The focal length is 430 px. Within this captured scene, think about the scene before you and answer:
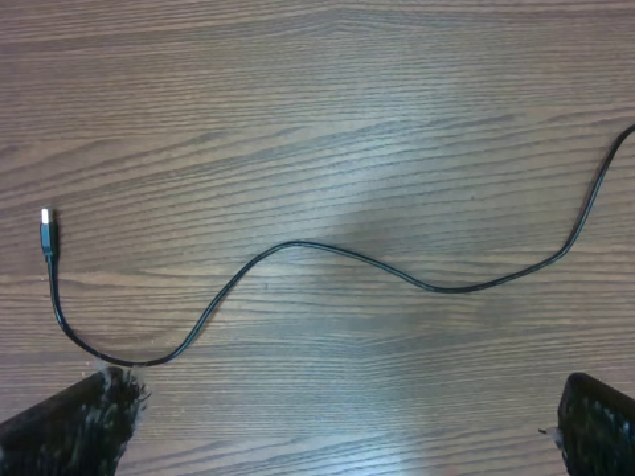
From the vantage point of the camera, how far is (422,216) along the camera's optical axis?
0.37 meters

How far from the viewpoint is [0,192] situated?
413 millimetres

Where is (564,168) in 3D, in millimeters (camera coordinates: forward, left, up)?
(358, -216, 61)

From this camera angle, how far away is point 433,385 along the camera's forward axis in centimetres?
38.1

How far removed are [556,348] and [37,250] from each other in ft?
1.57

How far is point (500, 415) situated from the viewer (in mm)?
376

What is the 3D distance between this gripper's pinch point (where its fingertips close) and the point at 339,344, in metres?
0.30

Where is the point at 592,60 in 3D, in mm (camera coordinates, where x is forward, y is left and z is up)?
(351, -238, 155)

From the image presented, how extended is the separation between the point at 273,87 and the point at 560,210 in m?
0.28

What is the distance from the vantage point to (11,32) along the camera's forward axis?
0.40 m

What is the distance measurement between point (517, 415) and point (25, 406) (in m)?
0.46

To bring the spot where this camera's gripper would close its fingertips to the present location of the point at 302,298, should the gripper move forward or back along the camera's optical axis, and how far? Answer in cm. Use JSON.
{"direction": "forward", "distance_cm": 29.4}

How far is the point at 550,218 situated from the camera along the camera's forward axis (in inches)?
14.24

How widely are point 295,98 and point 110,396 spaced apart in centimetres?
33.2

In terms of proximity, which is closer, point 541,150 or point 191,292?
point 541,150

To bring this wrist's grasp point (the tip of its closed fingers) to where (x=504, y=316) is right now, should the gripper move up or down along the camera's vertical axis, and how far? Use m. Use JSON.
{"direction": "down", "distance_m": 0.036}

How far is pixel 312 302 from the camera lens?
15.28 inches

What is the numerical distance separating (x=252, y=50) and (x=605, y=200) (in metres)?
0.34

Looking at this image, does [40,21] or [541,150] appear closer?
[541,150]

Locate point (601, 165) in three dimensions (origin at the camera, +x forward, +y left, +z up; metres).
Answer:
(0.355, -0.249, 0.063)

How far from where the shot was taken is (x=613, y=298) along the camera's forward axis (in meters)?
0.36

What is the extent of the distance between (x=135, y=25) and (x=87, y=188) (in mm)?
151

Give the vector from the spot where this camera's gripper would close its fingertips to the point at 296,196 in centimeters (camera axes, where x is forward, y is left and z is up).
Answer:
(29.0, 2.5, 7.1)

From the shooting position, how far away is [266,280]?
0.39 metres

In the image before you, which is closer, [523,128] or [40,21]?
[523,128]
